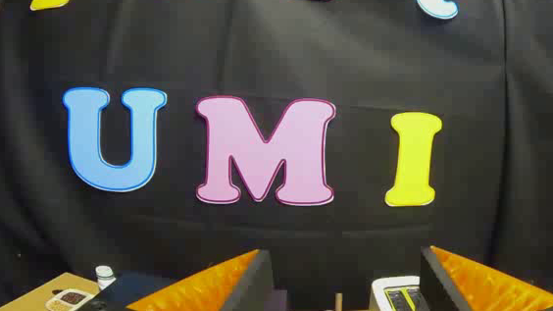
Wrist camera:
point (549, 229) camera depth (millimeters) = 700
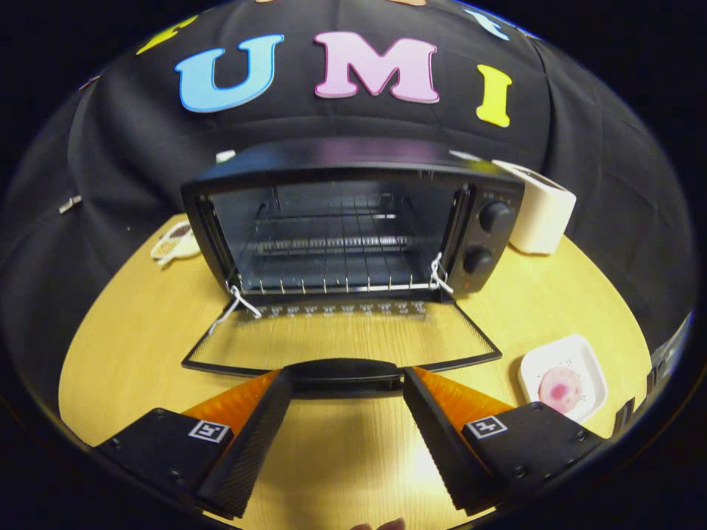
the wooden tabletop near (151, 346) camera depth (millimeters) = 239
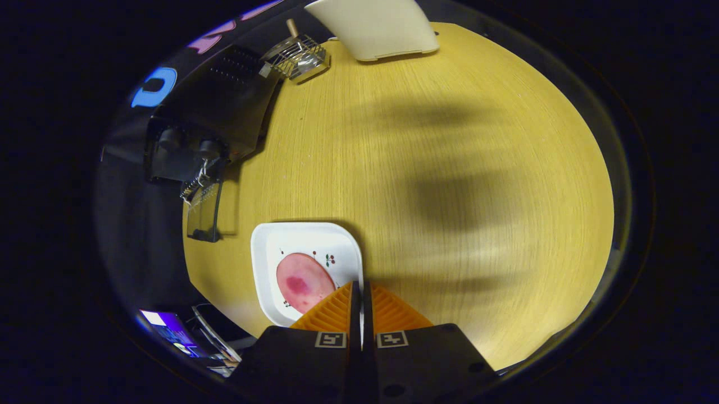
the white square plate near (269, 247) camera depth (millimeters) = 206
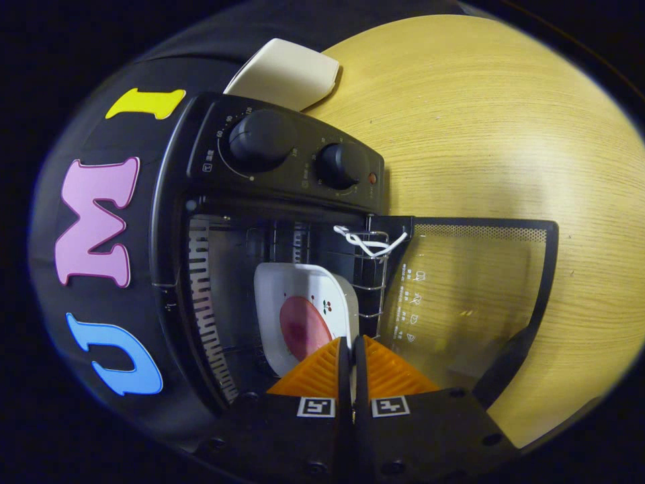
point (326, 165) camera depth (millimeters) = 135
